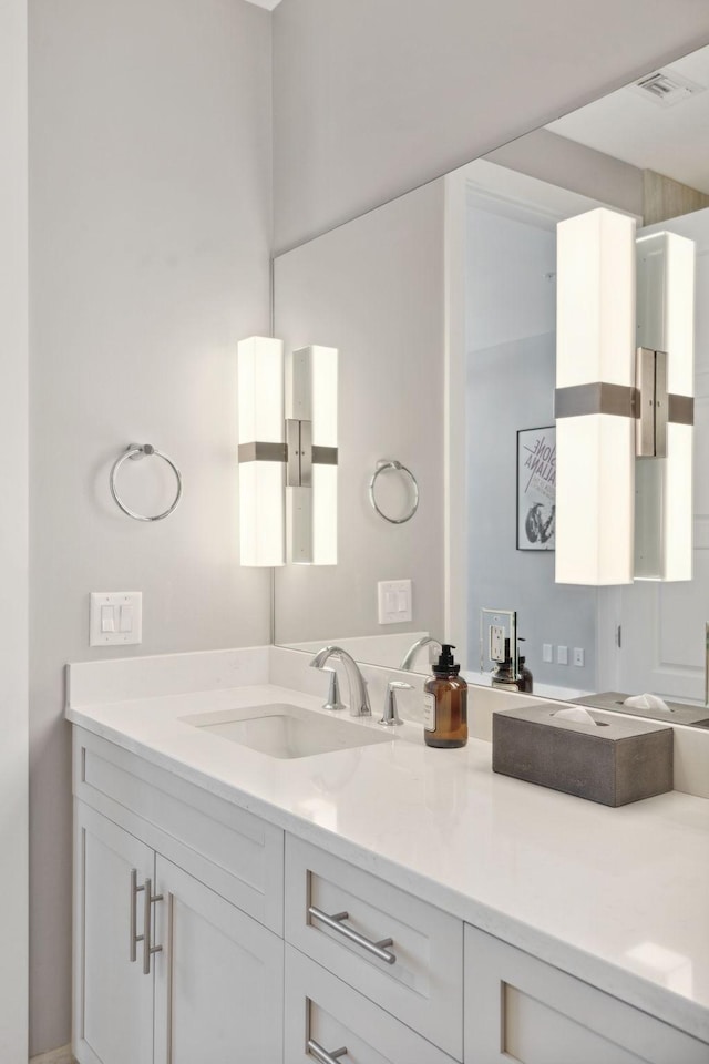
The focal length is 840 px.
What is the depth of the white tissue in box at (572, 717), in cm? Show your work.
Edge pixels: (553, 714), (597, 725)
Real span ≈ 6.9 cm
Span in the image = √((597 − 553)² + (725 − 714)²) = 45 px
Depth = focal length × real span / span in the image = 840 × 6.9 / 45 = 128.8 cm
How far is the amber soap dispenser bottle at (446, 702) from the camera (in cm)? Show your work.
Edge pixels: (446, 644), (445, 749)
Real span ≈ 19.0 cm
Span in the image = √((446 − 445)² + (749 − 644)²) = 105 px
Depth = focal length × real span / span in the image = 840 × 19.0 / 105 = 152.0 cm
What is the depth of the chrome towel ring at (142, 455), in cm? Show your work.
Edge pixels: (145, 444), (146, 523)
Real span ≈ 18.8 cm
Span in the image = √((146 − 145)² + (523 − 444)²) = 79 px
Depth = focal length × real span / span in the image = 840 × 18.8 / 79 = 199.9 cm
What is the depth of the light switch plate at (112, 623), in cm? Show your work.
Edge pixels: (115, 592), (115, 646)
Real span ≈ 12.9 cm
Span in the image = 646 − 592 = 54 px
Depth = focal length × real span / span in the image = 840 × 12.9 / 54 = 200.7 cm
